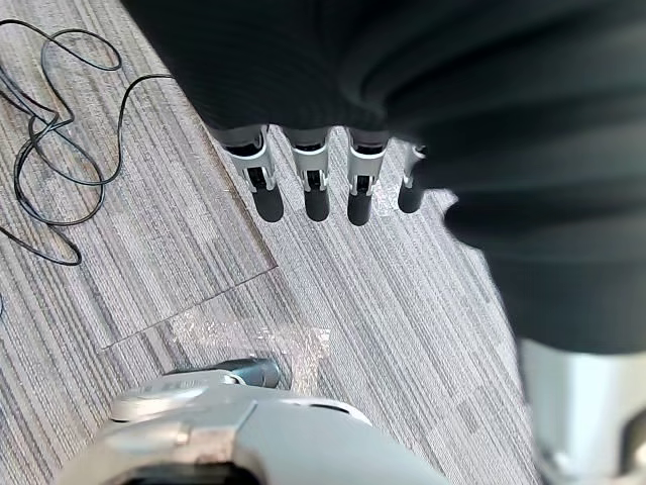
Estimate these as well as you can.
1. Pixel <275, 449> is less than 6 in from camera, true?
yes
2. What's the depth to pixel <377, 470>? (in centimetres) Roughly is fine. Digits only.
11
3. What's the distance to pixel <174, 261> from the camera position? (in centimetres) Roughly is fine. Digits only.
57
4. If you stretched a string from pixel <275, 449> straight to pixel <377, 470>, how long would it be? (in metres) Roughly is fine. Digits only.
0.04
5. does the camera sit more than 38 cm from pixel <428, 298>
yes
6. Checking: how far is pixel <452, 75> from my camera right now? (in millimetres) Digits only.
45
